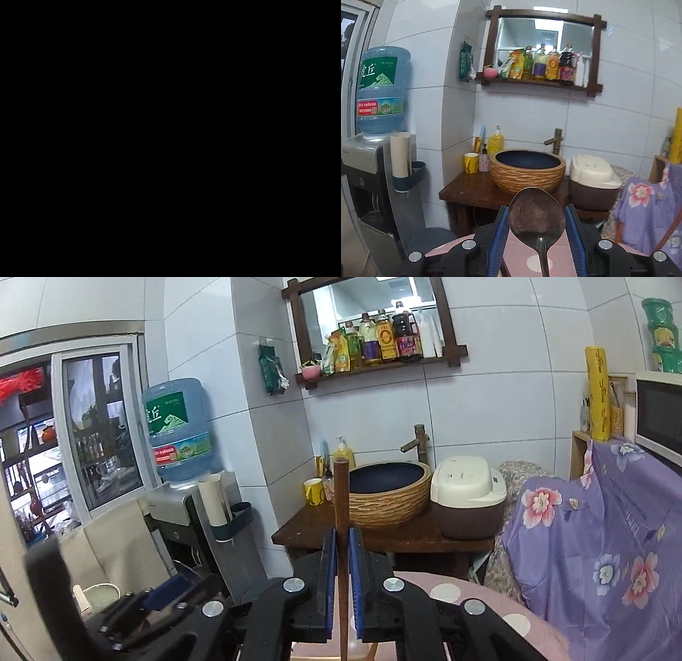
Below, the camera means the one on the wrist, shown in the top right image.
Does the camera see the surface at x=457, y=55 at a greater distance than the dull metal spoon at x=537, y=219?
yes
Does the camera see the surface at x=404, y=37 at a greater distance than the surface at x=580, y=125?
no
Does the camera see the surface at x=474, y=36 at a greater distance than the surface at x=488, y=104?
no
